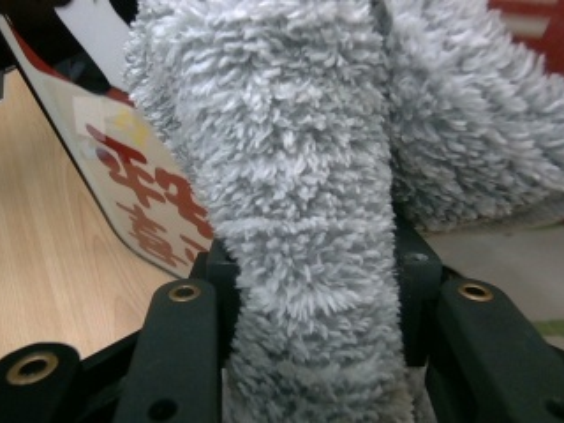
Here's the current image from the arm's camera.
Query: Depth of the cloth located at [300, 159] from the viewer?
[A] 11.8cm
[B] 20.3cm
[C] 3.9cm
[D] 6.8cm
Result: [D] 6.8cm
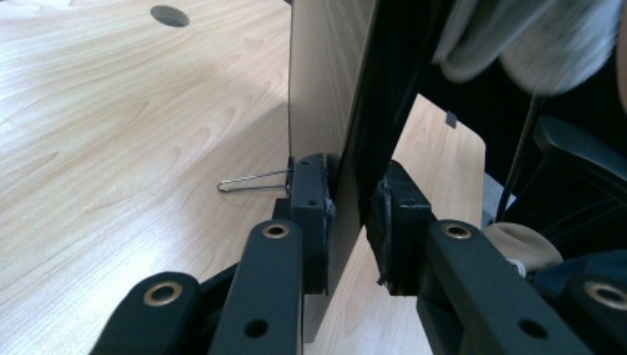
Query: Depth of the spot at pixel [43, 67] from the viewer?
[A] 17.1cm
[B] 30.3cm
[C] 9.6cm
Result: [B] 30.3cm
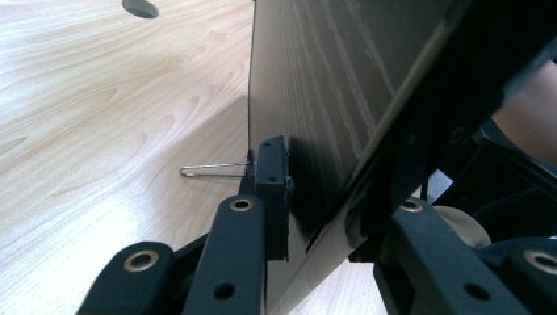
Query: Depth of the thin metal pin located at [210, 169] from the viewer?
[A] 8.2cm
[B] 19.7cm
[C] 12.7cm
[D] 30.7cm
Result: [D] 30.7cm
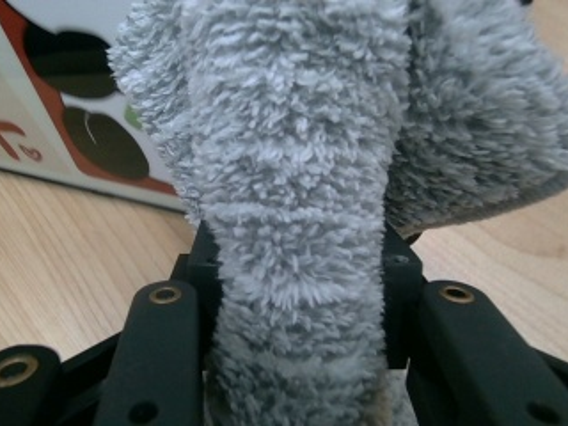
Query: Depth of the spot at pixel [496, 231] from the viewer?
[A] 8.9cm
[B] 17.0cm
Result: [B] 17.0cm
